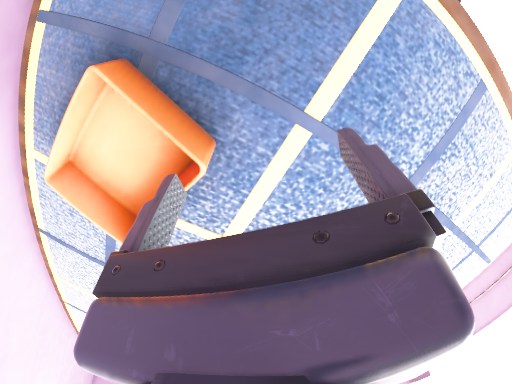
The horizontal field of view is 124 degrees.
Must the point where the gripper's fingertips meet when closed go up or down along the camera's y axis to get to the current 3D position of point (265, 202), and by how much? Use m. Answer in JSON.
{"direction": "down", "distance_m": 0.030}

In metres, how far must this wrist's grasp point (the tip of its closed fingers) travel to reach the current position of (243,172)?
0.07

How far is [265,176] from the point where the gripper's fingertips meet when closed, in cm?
7.5

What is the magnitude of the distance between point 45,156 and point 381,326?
1.120 feet

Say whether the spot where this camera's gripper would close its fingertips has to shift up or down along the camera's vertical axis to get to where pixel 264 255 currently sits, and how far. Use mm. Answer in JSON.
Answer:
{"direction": "down", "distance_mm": 36}

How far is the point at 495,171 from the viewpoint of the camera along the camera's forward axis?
0.712 ft

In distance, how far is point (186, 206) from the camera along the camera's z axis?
0.829 ft

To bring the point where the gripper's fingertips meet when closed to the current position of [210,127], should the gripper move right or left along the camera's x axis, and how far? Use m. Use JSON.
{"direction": "left", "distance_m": 0.040}

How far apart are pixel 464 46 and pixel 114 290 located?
316 mm

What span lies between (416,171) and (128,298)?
0.911ft

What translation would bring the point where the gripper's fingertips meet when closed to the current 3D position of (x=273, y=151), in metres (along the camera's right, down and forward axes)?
(0.016, -0.018, 0.059)

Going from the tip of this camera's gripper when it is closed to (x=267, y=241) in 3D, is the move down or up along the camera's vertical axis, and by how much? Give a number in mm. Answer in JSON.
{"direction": "down", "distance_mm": 33}

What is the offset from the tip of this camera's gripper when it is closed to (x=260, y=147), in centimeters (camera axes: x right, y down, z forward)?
(0.4, -2.2, 5.7)

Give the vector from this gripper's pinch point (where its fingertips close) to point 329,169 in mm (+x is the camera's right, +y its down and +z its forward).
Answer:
(72, -3, 70)

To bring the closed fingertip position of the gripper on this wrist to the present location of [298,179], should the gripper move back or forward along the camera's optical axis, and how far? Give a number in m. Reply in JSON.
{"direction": "forward", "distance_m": 0.077}

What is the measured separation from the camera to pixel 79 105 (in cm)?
14.6

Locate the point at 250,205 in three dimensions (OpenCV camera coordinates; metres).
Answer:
(-0.006, 0.014, 0.250)

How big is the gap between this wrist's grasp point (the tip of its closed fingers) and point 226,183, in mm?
86

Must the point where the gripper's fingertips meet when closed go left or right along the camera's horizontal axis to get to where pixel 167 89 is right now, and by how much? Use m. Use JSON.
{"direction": "left", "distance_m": 0.076}

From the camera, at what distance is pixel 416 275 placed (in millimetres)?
41
